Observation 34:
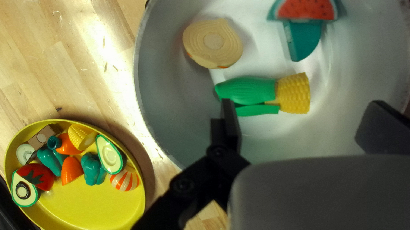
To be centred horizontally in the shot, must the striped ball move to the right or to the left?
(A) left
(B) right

B

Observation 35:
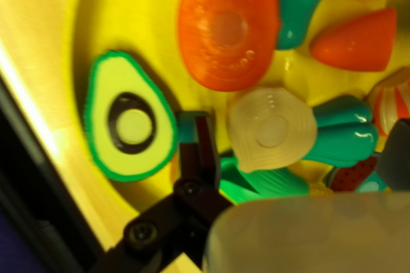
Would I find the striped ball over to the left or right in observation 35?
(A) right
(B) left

A

